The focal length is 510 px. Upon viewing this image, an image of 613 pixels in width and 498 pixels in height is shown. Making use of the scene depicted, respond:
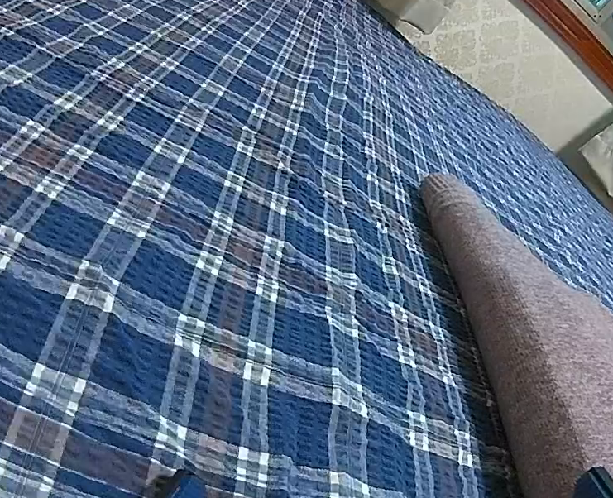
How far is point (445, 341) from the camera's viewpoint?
0.237 metres

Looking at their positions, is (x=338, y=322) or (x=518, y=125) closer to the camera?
(x=338, y=322)

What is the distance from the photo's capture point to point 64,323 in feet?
0.426

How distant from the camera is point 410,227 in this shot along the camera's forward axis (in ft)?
1.033

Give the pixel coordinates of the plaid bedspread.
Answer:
(60, 266)

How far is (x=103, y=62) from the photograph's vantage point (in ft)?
0.829

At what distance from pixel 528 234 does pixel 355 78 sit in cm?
23.0

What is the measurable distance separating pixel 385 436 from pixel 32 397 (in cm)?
11.4

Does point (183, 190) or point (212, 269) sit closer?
point (212, 269)

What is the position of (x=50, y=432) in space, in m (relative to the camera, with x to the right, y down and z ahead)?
(-0.062, 0.040, 0.105)

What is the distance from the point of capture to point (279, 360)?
0.545 ft

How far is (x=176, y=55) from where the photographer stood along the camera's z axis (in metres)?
0.310

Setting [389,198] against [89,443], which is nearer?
[89,443]

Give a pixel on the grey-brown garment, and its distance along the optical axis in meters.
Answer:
(590,382), 0.201 meters

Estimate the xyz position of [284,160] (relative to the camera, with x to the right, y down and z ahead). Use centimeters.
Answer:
(-1.3, -4.9, 28.2)

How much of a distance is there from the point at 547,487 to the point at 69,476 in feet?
0.545

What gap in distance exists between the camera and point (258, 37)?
1.418ft

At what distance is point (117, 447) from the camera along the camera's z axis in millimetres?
112
